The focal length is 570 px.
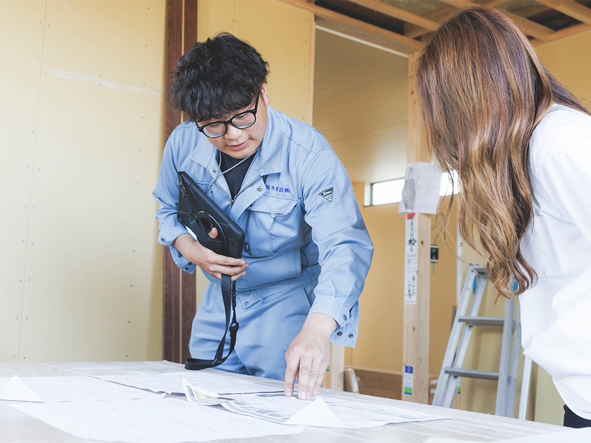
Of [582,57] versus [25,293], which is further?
[582,57]

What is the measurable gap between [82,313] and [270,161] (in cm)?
151

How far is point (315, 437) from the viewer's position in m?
0.73

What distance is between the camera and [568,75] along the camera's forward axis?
149 inches

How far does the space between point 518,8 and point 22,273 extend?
337 centimetres

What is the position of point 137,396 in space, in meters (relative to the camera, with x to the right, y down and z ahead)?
(-0.28, 0.31, 1.00)

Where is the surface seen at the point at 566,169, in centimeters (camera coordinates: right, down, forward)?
(42, -8, 89)

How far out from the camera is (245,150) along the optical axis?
1.57m

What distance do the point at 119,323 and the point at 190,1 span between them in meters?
1.71

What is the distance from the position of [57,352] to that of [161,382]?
1.59m

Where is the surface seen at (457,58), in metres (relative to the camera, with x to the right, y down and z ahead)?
(0.30, -0.30, 1.05)

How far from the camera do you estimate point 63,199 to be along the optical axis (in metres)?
2.63

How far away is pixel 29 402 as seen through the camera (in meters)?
0.89

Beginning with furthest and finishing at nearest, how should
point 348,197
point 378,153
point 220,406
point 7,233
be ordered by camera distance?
point 378,153 > point 7,233 > point 348,197 > point 220,406

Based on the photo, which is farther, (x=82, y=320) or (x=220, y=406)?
(x=82, y=320)

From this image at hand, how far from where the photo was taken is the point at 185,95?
1.43 metres

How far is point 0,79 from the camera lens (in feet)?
8.21

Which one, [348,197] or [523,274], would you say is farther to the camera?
[348,197]

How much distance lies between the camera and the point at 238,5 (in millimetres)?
3216

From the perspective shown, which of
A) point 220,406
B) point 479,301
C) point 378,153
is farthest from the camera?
point 378,153

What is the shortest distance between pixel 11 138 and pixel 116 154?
476 mm

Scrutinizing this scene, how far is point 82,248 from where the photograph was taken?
2.66 m

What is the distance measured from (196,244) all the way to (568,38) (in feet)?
10.9
